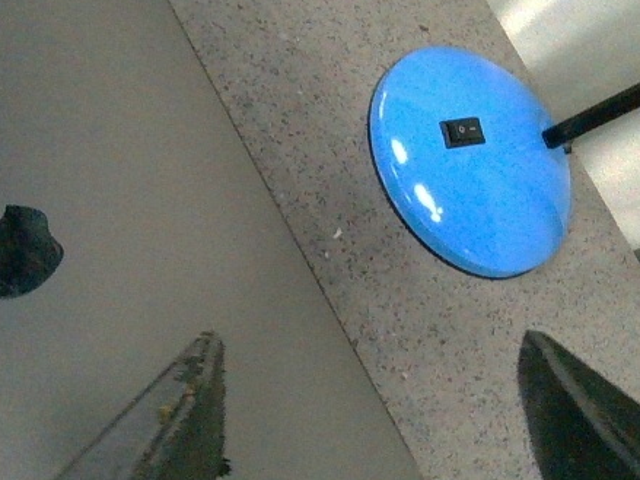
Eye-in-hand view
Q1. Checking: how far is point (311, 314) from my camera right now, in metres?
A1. 0.242 m

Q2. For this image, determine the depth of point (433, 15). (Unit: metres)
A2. 0.367 m

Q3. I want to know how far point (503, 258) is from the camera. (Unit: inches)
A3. 12.1 in

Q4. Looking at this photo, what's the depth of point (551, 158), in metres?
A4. 0.333 m

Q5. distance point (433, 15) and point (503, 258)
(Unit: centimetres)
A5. 16.7 cm

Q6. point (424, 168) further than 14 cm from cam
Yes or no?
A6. Yes

